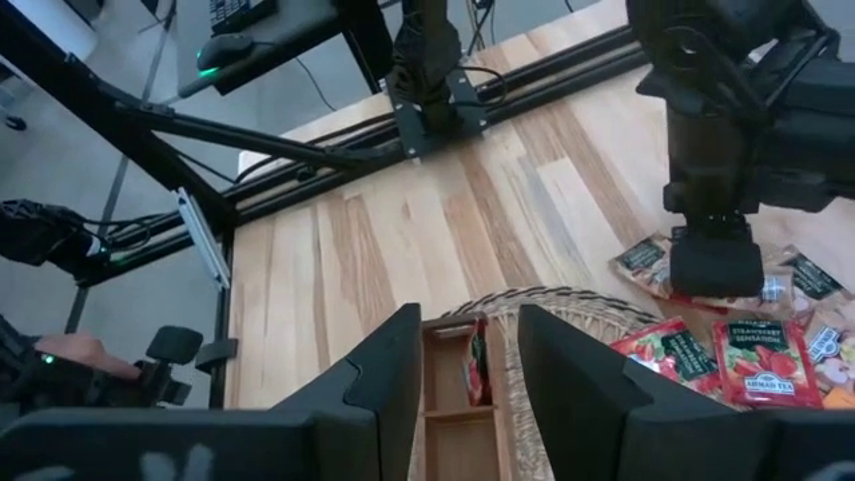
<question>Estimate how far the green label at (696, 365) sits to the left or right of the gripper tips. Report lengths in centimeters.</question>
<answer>right by 22.6 cm</answer>
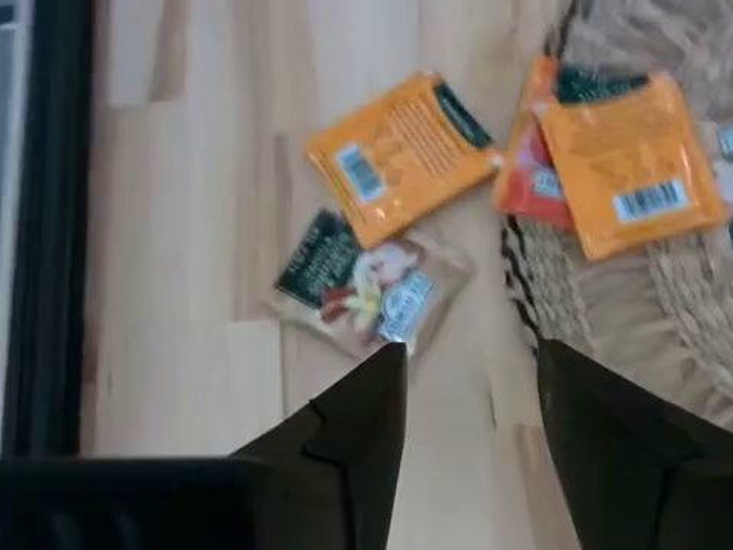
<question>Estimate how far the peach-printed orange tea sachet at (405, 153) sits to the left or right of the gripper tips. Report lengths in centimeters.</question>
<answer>left by 2.2 cm</answer>
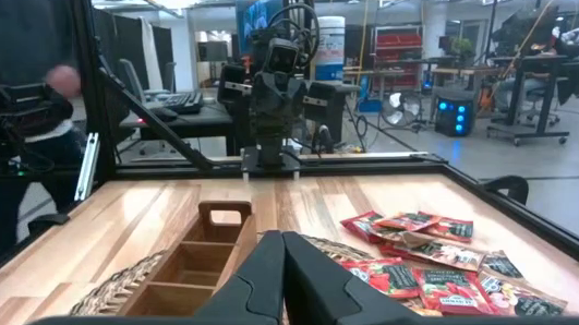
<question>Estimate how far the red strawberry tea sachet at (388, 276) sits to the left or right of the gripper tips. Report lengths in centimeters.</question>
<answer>right by 14.6 cm</answer>
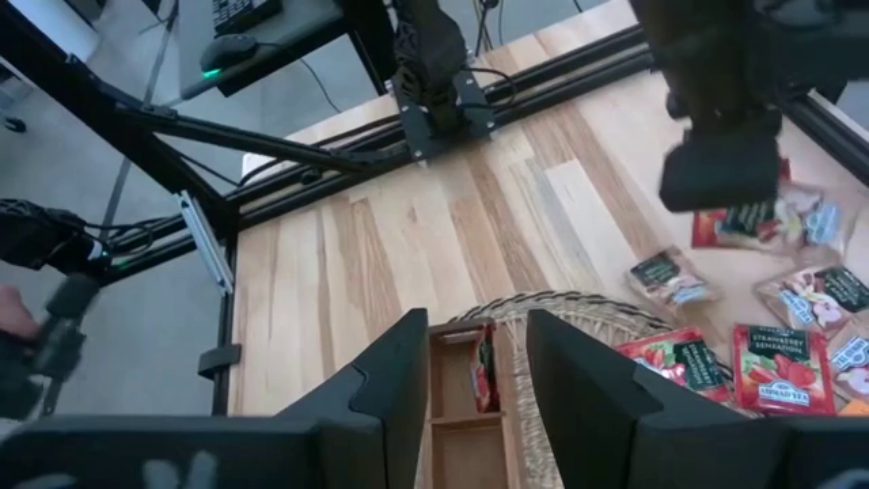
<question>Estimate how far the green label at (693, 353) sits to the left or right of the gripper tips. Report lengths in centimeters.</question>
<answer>right by 21.8 cm</answer>
